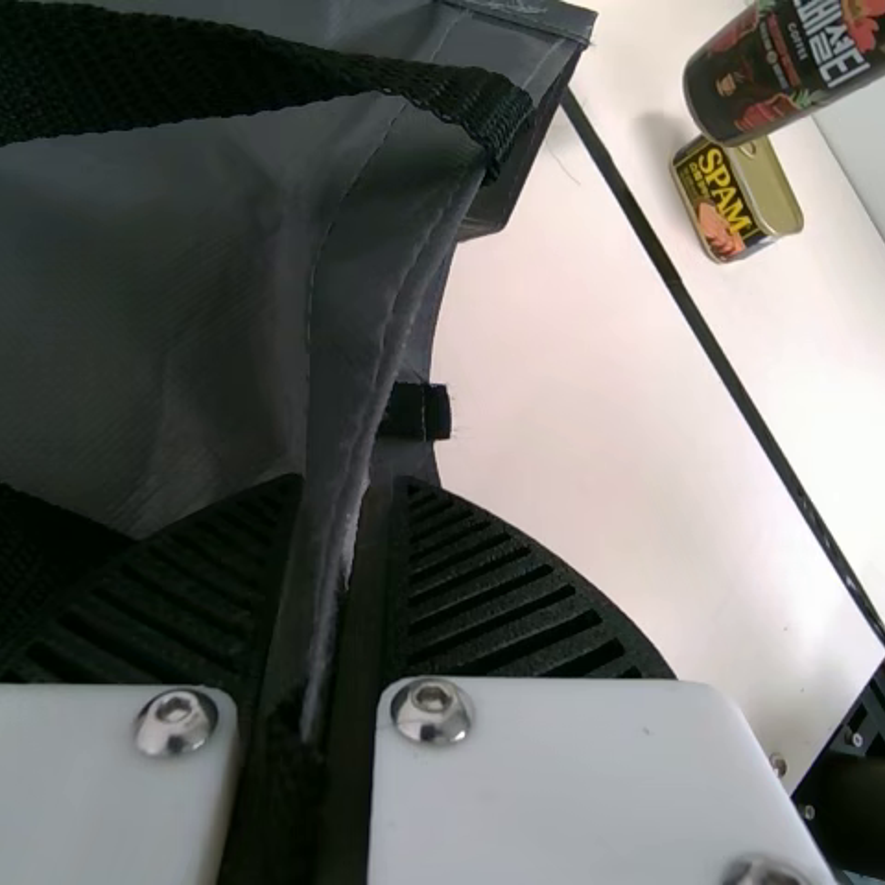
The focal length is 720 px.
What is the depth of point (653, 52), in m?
0.524
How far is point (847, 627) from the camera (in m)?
0.472
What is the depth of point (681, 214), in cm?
48.9
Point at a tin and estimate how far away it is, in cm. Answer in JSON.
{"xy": [736, 192], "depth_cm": 46.1}
